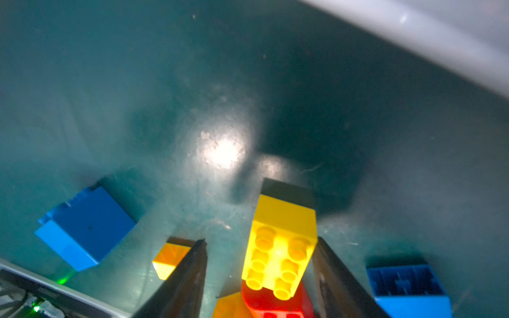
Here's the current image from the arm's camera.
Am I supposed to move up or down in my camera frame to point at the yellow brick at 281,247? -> up
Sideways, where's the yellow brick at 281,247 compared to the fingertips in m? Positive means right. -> 0.013
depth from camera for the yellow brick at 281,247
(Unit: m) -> 0.087
